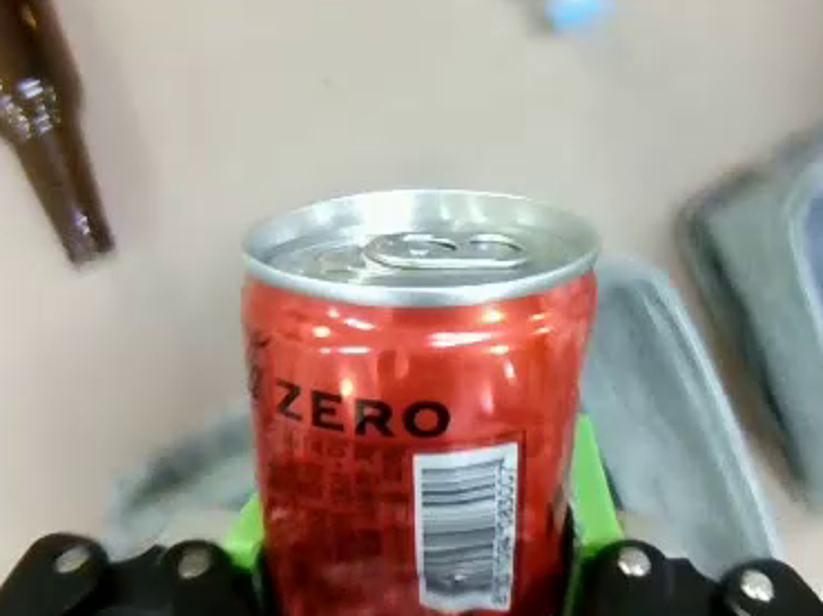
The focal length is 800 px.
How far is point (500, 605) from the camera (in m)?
0.112
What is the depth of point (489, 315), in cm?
9.9
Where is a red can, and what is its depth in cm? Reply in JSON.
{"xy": [420, 320], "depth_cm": 9.7}
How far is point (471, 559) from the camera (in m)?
0.108
